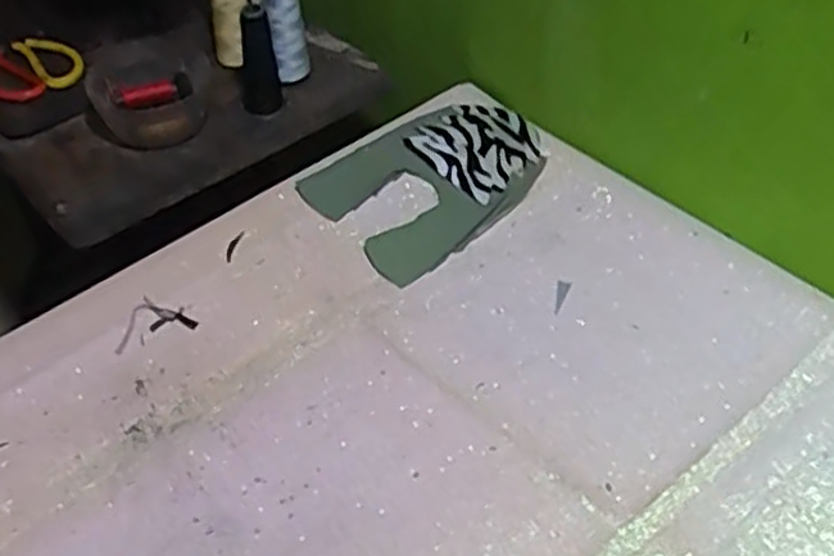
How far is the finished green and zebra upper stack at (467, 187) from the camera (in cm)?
77.5
